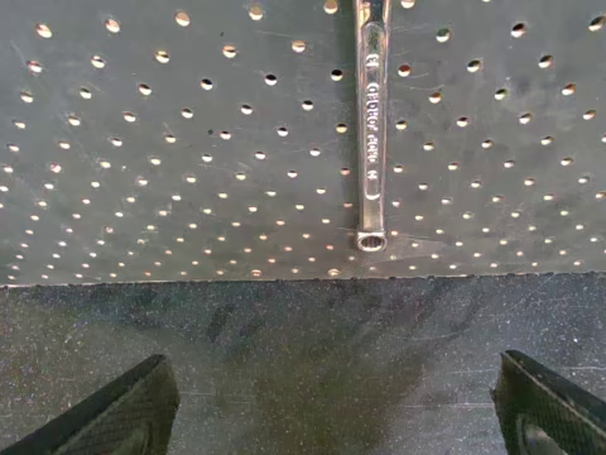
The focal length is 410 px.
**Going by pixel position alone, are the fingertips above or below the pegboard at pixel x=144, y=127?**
below

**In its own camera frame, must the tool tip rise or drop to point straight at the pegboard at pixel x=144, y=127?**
up

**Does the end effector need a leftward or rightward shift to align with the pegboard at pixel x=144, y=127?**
left

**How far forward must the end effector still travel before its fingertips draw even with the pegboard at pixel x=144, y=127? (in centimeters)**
10.6 centimeters

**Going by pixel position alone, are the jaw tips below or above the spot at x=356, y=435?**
above

